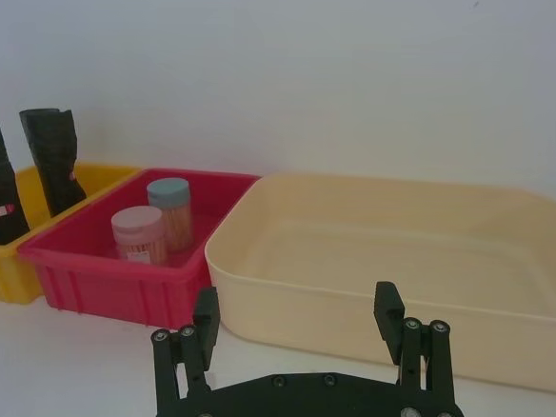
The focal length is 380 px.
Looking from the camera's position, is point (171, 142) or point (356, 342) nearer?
point (356, 342)

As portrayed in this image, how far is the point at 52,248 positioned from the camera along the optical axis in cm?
37.6

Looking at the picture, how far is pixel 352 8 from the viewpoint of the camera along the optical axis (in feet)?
1.357

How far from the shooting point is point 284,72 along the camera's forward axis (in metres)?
0.463

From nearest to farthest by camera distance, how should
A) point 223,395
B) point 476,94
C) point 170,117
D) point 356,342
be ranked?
point 223,395 → point 356,342 → point 476,94 → point 170,117

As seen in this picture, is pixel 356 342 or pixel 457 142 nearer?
pixel 356 342

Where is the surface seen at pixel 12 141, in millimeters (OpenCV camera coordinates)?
(-443, -112, 623)

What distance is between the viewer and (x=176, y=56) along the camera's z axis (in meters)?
0.490

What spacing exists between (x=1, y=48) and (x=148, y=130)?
0.246 m

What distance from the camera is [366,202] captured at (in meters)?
0.493

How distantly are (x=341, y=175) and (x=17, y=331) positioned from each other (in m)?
0.390

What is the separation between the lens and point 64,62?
537 mm

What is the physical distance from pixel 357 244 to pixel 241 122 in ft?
0.734

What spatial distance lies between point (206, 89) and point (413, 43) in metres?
0.262

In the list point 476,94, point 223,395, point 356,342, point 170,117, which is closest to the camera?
point 223,395

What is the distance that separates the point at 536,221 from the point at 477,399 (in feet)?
0.764

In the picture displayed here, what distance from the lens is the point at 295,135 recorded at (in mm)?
495

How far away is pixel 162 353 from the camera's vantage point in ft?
0.451

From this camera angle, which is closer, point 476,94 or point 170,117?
point 476,94

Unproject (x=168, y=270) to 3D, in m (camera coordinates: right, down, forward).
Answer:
(-0.096, 0.055, 0.327)

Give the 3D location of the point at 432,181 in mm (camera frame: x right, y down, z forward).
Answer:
(186, -33, 448)

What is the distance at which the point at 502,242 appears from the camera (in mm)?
451

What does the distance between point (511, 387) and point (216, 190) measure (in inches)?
15.66
